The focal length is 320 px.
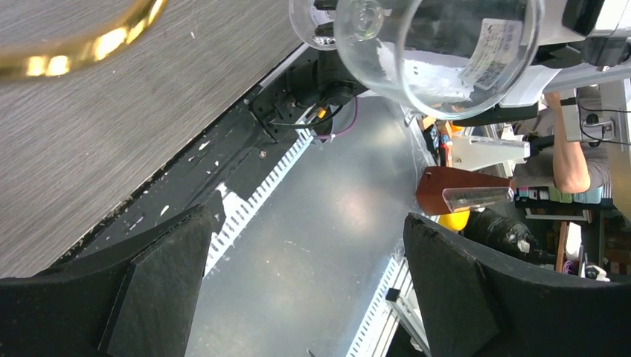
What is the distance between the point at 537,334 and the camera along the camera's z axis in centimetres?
6.1

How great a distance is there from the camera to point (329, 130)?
580mm

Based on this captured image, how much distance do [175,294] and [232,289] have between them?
1.130 feet

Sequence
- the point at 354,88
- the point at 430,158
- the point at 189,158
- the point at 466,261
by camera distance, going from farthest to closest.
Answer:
the point at 430,158
the point at 354,88
the point at 189,158
the point at 466,261

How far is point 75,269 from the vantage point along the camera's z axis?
0.254ft

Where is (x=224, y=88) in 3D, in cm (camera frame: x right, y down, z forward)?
(-12.4, -12.4, 43.7)

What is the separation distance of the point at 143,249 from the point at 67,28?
342 millimetres

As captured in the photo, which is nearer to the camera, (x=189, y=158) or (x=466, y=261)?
(x=466, y=261)

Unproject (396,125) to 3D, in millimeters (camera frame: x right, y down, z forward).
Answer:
(190, -126, 750)

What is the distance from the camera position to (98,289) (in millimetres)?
72

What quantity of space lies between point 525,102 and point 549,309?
49.6 centimetres

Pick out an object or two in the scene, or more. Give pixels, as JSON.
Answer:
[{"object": "glass", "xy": [439, 52]}]

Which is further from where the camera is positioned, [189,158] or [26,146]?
[189,158]

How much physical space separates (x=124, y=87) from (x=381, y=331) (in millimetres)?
639

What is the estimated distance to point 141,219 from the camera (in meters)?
0.36

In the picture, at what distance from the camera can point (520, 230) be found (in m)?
2.91

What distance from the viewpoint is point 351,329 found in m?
0.61

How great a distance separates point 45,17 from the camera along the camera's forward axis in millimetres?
304
